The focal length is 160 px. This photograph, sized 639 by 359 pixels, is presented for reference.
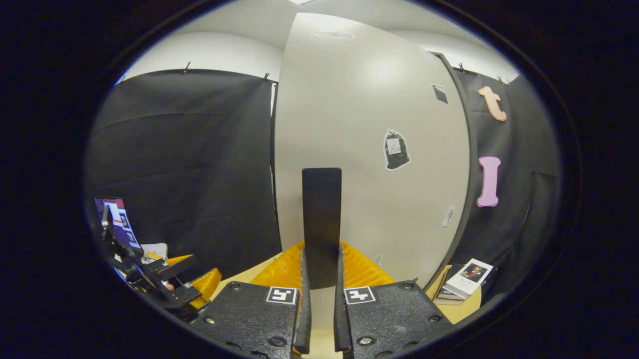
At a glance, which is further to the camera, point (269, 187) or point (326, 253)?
point (269, 187)

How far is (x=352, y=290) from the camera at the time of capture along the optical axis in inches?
2.46

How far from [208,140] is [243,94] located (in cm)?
27.7

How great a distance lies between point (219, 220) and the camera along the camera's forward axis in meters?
0.591

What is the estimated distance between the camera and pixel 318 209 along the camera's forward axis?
0.119 m

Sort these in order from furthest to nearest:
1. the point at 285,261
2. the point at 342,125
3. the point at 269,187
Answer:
the point at 269,187 > the point at 342,125 > the point at 285,261

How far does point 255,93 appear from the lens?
0.579 meters

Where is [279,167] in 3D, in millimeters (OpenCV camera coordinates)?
(-42, -18, 158)

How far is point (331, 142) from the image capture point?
156 millimetres

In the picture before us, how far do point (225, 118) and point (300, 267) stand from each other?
707 mm

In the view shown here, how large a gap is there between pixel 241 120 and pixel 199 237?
586 mm

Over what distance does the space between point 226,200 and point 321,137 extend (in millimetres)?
624

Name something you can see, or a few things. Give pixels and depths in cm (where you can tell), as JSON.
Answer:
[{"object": "pale cabinet door", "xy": [369, 149]}, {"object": "door handle", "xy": [321, 224], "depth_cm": 11.9}]

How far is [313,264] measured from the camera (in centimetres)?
12.3

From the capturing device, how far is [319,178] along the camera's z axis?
117 mm

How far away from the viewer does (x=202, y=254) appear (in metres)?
0.461

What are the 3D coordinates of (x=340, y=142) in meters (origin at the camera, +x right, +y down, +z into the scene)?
(0.020, -0.047, 0.155)

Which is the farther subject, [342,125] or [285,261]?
[342,125]
